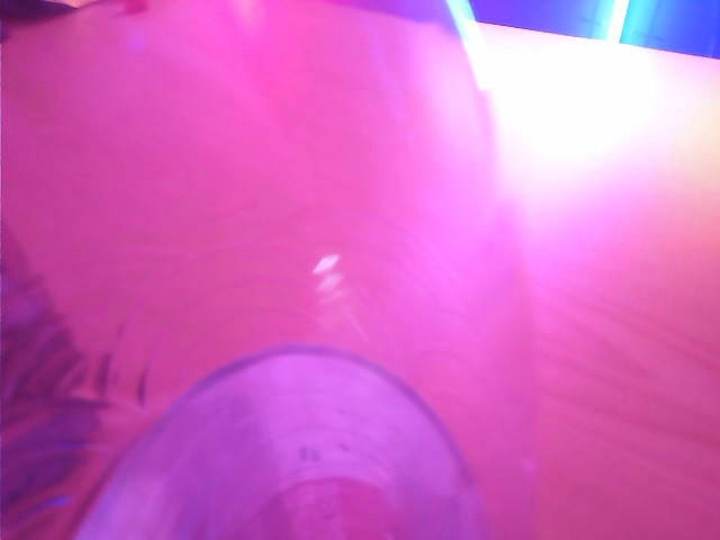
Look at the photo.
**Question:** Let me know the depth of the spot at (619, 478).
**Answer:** approximately 19.9 centimetres

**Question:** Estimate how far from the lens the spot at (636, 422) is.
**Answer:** approximately 21.6 centimetres

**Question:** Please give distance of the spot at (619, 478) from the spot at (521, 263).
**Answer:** approximately 12.5 centimetres

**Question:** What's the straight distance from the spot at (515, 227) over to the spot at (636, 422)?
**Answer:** approximately 13.5 centimetres

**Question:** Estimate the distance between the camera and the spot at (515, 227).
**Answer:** approximately 31.4 centimetres

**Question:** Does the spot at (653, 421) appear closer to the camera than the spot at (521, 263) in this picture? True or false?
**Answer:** true

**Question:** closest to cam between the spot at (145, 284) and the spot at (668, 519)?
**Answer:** the spot at (668, 519)

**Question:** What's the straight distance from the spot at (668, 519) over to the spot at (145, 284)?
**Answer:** approximately 28.0 centimetres

